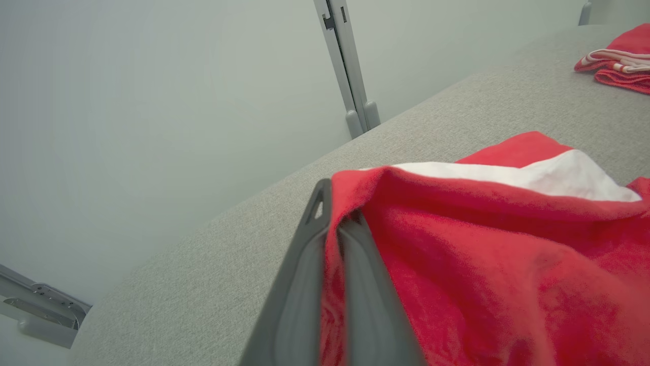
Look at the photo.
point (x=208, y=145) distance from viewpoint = 0.63 m.
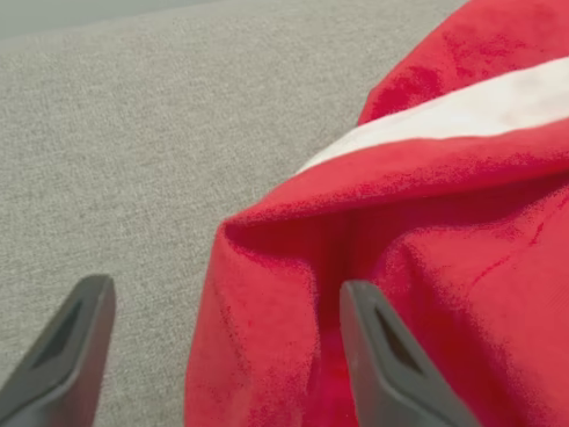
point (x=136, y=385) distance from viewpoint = 0.16 m.
